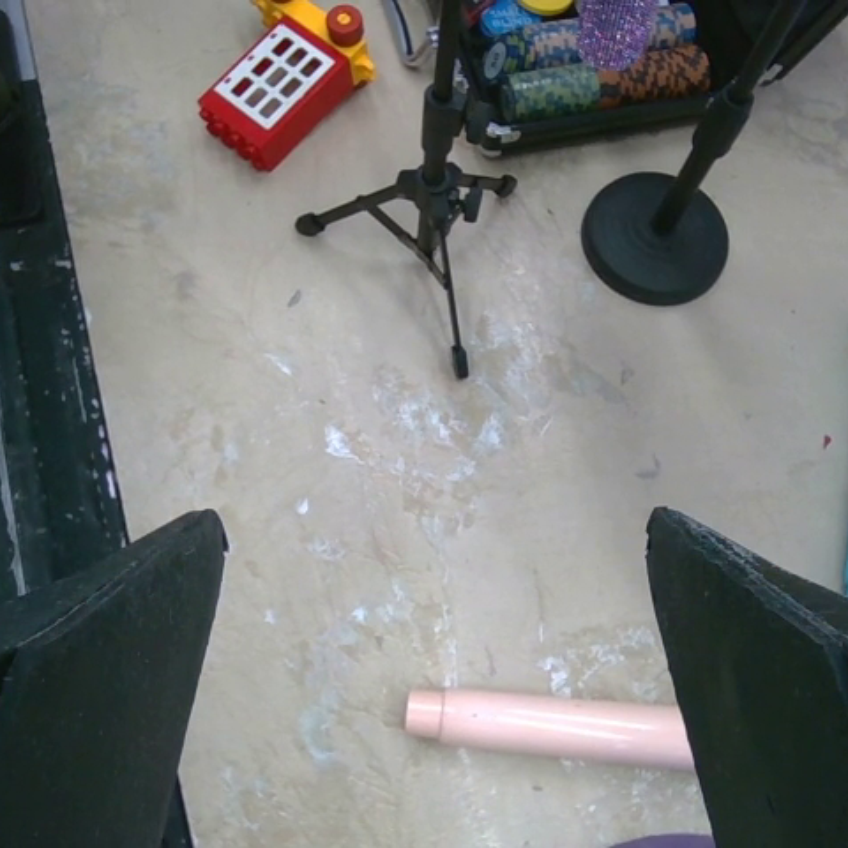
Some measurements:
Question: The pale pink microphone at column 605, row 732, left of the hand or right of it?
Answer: It's right for the pale pink microphone at column 605, row 732.

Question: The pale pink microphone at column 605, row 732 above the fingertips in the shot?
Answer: No.

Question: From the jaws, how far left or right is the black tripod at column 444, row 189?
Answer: Roughly 0.5 cm to the right.

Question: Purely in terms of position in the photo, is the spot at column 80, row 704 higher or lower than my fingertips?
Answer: In the photo, the spot at column 80, row 704 appears lower than the fingertips.

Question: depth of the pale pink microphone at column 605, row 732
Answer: Roughly 42.5 cm from the viewpoint.

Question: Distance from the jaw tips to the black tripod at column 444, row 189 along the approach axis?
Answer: Something like 34.4 cm.

